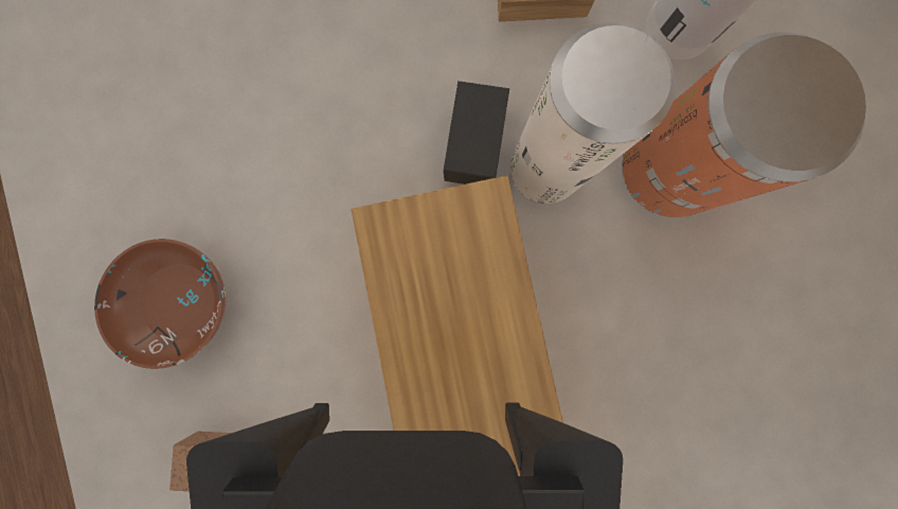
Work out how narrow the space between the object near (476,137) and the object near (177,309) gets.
0.17 m.
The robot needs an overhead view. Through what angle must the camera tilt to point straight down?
4°.
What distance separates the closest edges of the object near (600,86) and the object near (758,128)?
0.03 m.
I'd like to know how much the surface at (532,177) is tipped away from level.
90°.
